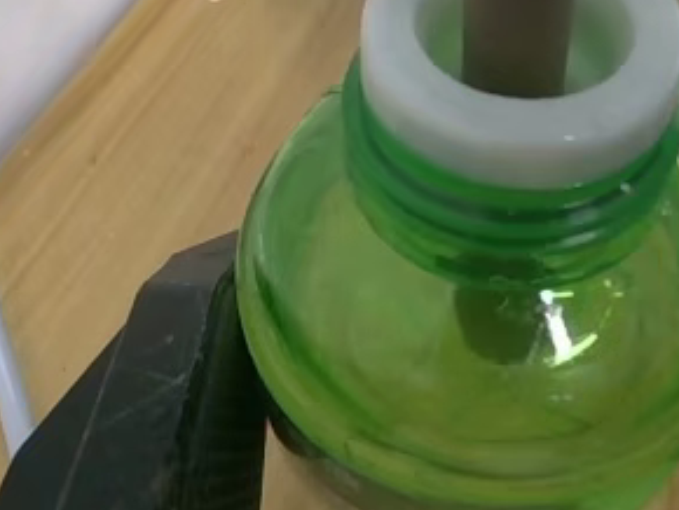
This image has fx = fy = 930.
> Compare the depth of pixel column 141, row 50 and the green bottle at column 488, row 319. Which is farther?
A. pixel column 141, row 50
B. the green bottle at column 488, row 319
A
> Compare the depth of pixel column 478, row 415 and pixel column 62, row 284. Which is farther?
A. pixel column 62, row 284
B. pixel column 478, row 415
A
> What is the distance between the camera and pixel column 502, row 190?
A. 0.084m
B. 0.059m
B
